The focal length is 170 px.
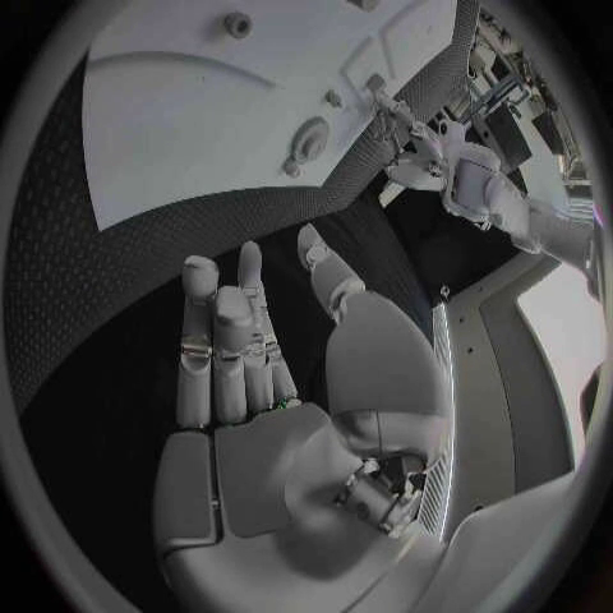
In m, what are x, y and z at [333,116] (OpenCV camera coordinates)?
(0.047, -0.220, 0.190)

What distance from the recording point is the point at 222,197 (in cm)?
18.8

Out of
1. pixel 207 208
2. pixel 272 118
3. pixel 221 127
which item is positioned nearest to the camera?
pixel 221 127

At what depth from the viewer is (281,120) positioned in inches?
5.71

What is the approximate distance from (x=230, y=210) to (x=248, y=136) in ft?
0.331

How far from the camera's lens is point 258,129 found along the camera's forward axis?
0.451ft

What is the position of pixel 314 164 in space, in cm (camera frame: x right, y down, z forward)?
(2.4, -20.6, 27.2)

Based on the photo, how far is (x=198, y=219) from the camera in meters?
0.185

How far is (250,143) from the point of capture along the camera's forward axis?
0.147 metres

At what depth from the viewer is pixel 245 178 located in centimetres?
18.7

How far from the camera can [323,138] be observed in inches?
7.61

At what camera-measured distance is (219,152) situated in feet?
0.423

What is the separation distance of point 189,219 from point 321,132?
0.623 ft

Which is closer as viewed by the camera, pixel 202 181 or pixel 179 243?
pixel 202 181

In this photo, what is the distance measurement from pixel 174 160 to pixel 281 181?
7.03 inches

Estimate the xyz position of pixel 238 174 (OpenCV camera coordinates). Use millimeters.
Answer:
(-75, -124, 172)

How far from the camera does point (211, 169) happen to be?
13.9cm

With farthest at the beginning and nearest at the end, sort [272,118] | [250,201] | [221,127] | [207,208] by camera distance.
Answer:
[250,201]
[207,208]
[272,118]
[221,127]

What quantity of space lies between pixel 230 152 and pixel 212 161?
0.065ft

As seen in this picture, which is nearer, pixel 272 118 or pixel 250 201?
pixel 272 118

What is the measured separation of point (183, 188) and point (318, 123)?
17.1cm

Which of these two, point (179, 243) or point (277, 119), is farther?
point (179, 243)

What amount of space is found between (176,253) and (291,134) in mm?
197
